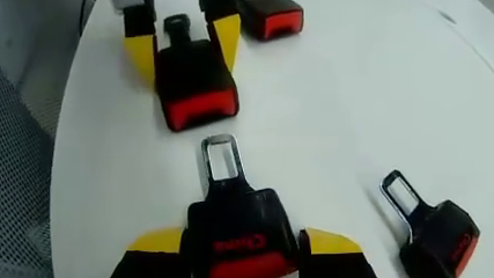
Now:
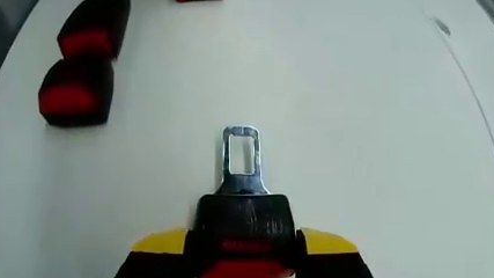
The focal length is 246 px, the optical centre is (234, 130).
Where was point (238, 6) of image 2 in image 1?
[309, 39]
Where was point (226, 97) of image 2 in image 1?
[353, 123]
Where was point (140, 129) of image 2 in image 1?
[301, 170]
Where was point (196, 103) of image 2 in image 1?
[335, 134]
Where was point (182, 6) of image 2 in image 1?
[261, 45]
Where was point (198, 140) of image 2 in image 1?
[355, 165]
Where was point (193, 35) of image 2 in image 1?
[292, 72]
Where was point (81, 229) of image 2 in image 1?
out of view
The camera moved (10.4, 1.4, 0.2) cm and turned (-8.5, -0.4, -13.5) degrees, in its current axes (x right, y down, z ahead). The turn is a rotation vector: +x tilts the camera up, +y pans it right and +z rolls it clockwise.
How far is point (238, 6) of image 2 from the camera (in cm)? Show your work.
Same point in image 1: (309, 39)
Lens distortion: too large to triangulate
Depth ≈ 22.7 cm
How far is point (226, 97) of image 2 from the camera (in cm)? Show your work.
Same point in image 1: (353, 123)
Lens distortion: too large to triangulate
Depth ≈ 17.6 cm
